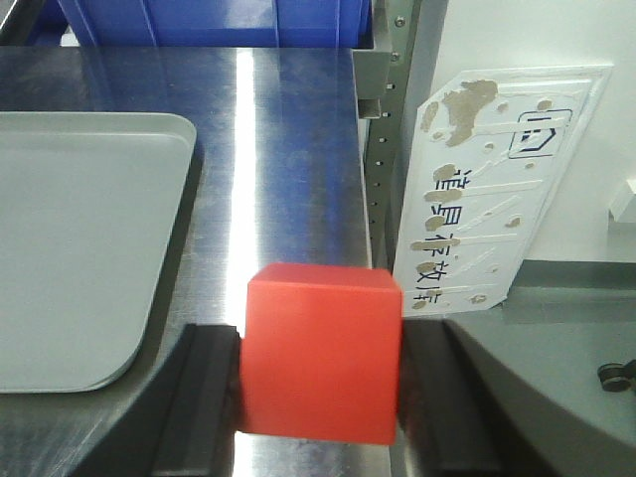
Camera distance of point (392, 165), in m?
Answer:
0.831 m
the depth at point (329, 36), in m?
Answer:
0.543 m
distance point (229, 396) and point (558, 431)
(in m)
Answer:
0.057 m
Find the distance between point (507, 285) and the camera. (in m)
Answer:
1.174 m
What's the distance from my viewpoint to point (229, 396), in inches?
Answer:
3.7 in
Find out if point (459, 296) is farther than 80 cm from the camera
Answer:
yep
